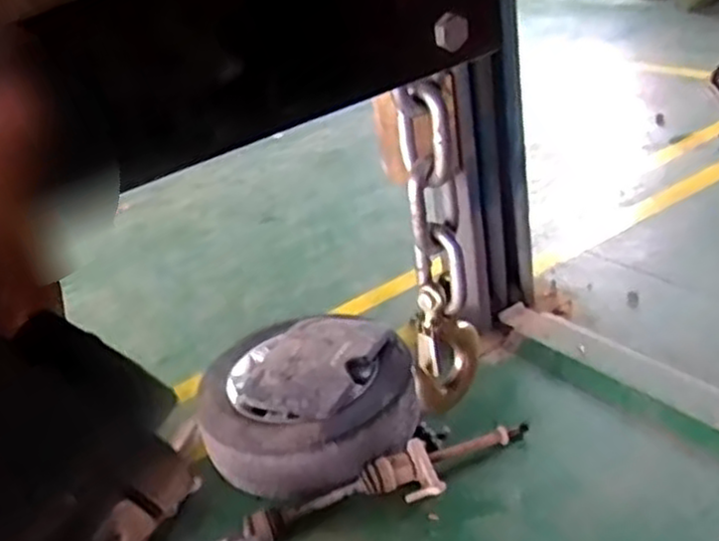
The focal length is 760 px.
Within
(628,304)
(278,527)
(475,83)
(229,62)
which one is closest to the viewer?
(229,62)

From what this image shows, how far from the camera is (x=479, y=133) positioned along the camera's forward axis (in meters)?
2.37

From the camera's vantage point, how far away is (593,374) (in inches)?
95.75

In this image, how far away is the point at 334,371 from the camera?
2.13 m

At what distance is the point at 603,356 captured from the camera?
2460 millimetres

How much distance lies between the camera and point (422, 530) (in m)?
1.98

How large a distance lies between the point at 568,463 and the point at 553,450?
0.217ft

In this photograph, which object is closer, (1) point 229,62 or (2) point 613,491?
(1) point 229,62

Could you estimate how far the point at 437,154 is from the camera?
0.49 m

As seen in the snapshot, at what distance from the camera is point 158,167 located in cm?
36.5

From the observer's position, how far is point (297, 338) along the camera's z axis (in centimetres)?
236.3

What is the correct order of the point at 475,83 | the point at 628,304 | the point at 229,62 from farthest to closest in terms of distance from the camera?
the point at 628,304 > the point at 475,83 > the point at 229,62

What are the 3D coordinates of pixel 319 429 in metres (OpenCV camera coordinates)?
(-0.109, 0.428, 2.049)

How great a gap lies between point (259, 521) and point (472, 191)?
4.016 feet

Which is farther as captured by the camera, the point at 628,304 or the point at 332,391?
the point at 628,304

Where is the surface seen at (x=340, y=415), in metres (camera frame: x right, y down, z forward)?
(-0.052, 0.391, 2.053)

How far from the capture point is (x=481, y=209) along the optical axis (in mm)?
2538

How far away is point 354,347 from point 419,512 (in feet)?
1.64

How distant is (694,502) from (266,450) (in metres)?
1.17

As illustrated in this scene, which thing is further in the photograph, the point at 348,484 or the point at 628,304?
the point at 628,304

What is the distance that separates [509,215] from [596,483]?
0.91 metres

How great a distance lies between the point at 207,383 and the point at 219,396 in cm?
11.6

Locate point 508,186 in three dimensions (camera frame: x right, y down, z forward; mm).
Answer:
(489, -275, 2482)
